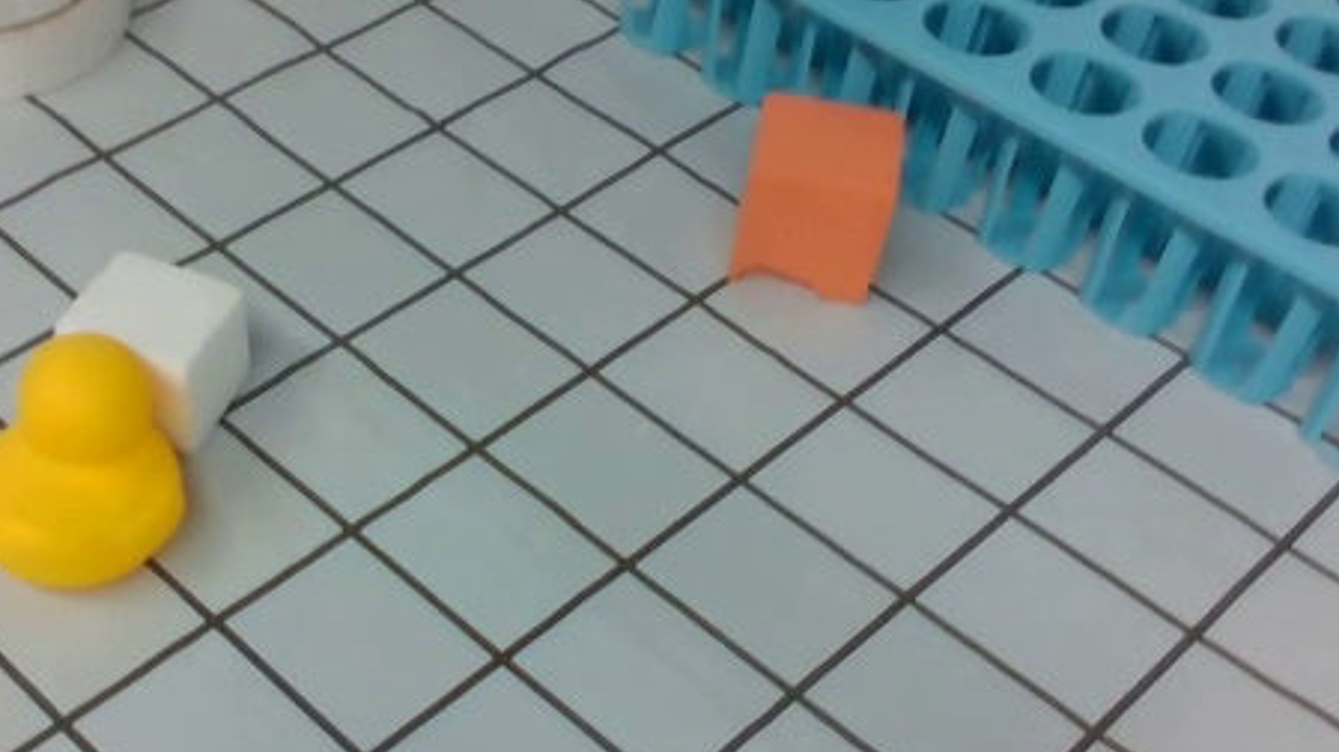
> Please work out how wide the yellow duck at column 76, row 493 is.
4 centimeters.
> Can you tell how far the yellow duck at column 76, row 493 is from the camera?
38 centimeters.
> Of the blue rack at column 1116, row 16 and the white block at column 177, row 314, which one is farther from the camera?
The blue rack.
> What depth does the camera see the tape roll at column 37, row 55 at?
52 centimeters.
